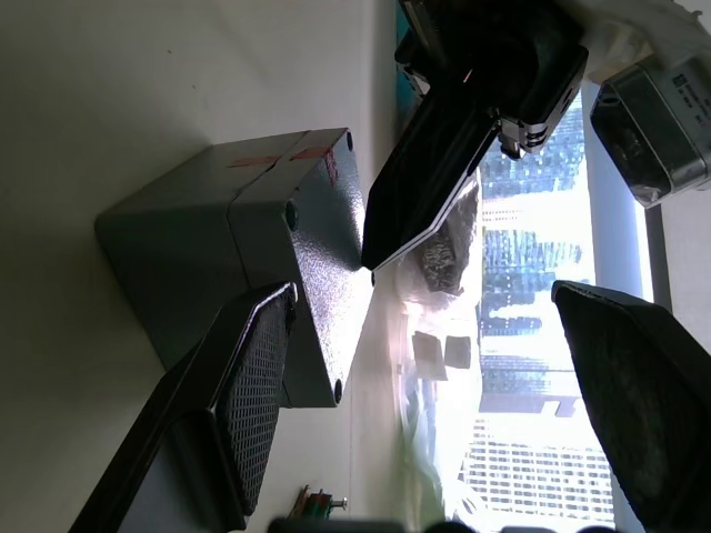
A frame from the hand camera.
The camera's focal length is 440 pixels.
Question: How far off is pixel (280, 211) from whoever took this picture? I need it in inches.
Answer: 4.0 in

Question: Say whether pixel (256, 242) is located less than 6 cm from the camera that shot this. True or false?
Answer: false

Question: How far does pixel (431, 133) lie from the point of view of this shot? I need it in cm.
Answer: 13.8 cm

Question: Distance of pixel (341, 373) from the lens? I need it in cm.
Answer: 13.9 cm

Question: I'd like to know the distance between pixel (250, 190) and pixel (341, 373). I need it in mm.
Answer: 65 mm

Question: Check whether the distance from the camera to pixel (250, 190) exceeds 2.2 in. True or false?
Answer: true

